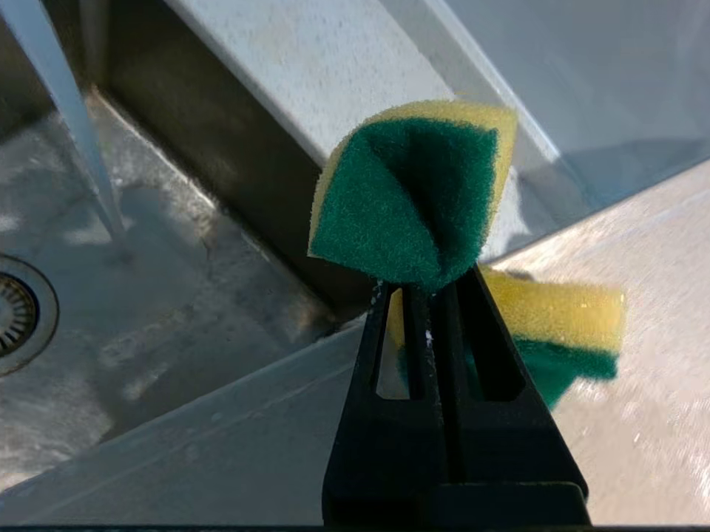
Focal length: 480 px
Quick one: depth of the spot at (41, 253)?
512 millimetres
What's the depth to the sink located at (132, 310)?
533 millimetres
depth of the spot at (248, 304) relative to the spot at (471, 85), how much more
101 millimetres
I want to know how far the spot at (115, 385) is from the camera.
509 millimetres
